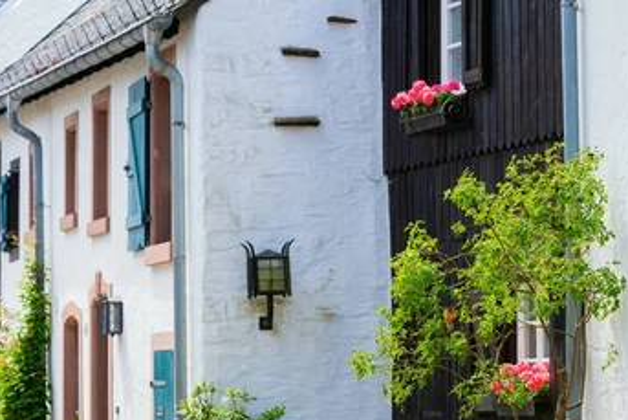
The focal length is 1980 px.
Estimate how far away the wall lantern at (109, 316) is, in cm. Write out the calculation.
Edge pixels: (111, 299), (110, 336)
Actual size ≈ 33.8 cm
Size in pixels = √((111 − 110)² + (336 − 299)²) = 37 px
Distance = focal length × actual size ÷ size in pixels = 1980 × 33.8 ÷ 37 = 1808.8 cm
